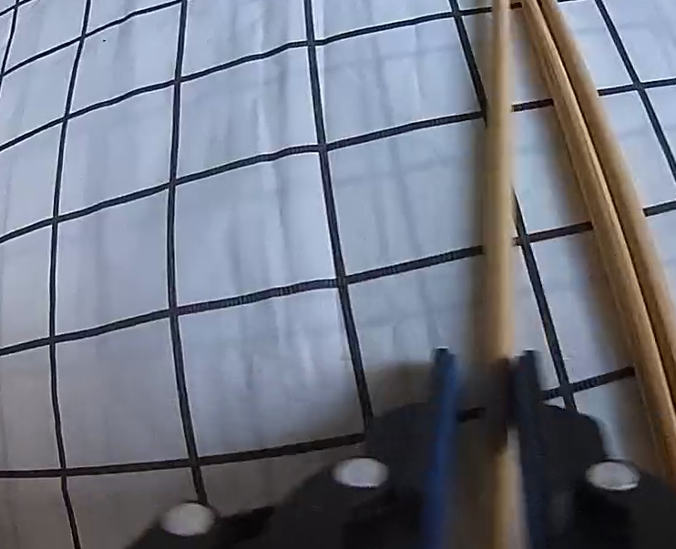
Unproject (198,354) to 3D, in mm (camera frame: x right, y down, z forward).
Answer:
(-38, 21, 145)

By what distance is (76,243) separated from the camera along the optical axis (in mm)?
165

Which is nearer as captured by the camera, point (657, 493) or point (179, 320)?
point (657, 493)

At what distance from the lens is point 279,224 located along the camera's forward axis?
5.92 inches

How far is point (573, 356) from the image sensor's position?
12.4cm

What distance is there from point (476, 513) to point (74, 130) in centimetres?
17.5

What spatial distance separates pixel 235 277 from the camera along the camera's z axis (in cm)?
14.8

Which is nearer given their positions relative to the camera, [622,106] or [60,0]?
[622,106]

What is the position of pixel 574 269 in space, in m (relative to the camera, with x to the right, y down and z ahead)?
(0.058, -0.001, 0.130)

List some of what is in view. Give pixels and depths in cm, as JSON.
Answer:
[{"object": "dark grid", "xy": [231, 128], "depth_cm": 16.3}]

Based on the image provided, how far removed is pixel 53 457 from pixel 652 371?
0.548 feet

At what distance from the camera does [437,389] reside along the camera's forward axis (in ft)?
0.356

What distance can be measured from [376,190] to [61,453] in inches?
4.79

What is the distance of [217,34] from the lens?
0.583 feet

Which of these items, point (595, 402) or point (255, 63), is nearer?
point (595, 402)

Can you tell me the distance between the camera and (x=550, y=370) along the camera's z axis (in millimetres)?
125

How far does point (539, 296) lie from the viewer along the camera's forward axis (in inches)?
5.12

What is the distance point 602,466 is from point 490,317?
0.058 meters
